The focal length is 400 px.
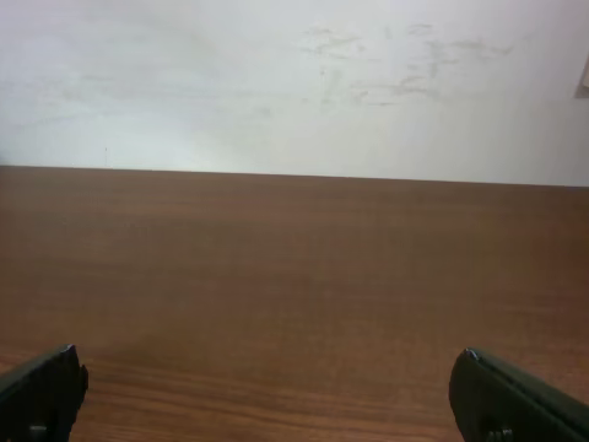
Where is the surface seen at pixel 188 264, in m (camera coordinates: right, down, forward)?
(-0.113, 0.047, 0.418)

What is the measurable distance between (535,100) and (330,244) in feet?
1.15

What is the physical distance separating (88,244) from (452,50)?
513 millimetres

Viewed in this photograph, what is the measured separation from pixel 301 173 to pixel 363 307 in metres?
0.30

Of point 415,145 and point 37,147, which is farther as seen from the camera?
point 37,147

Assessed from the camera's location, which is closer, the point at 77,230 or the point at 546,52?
the point at 77,230

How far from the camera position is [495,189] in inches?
23.19

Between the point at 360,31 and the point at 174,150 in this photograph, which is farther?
the point at 174,150

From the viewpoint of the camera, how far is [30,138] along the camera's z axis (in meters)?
0.62

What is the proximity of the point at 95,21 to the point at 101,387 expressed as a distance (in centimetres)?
48.9

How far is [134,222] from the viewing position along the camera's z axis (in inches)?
19.30

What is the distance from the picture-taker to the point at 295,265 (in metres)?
0.42

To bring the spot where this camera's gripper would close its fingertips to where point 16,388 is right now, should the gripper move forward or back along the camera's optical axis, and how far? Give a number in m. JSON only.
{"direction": "back", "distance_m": 0.027}

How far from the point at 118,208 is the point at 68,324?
0.723ft

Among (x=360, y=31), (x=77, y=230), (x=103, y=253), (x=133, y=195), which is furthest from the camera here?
(x=133, y=195)

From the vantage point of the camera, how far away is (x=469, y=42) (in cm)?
52.0

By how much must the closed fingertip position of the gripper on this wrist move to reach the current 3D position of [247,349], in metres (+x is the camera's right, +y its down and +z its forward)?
(-0.032, 0.070, 0.227)

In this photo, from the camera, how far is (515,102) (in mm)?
552

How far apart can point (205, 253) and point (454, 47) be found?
0.41 metres

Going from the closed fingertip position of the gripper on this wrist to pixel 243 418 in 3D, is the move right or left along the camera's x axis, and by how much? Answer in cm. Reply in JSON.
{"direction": "left", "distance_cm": 2.8}

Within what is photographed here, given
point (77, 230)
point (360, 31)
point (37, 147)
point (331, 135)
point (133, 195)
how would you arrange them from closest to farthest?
point (77, 230)
point (360, 31)
point (133, 195)
point (331, 135)
point (37, 147)

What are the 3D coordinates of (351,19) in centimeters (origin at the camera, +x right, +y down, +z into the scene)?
(7.3, -25.9, 51.4)

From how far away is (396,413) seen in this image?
27.7 centimetres

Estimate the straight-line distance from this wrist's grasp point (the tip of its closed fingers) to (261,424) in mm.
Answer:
199

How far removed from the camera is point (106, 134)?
2.006 feet

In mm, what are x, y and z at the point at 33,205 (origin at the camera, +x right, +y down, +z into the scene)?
(-364, -21, 529)

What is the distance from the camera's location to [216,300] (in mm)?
370
